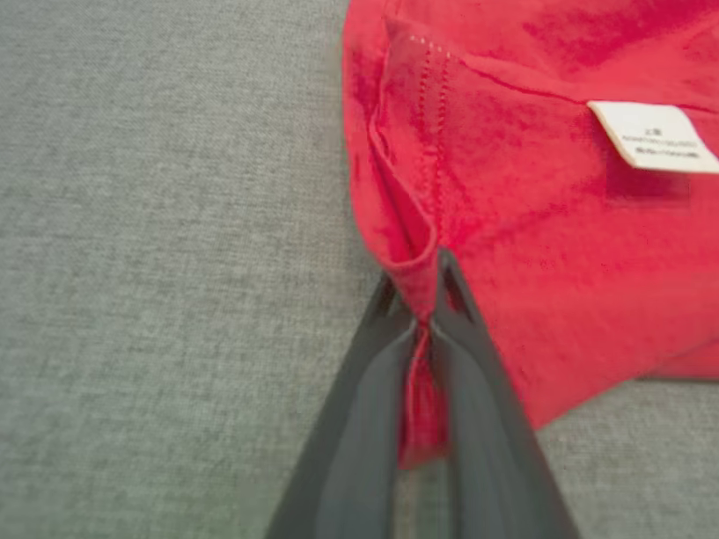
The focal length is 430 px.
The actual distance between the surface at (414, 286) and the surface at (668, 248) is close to 3 inches.
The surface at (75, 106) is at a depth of 5 inches.
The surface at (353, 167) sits 4 inches from the camera.
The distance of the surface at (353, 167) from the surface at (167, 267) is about 2 inches.
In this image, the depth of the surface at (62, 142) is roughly 5 inches.
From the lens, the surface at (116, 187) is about 4 inches away.
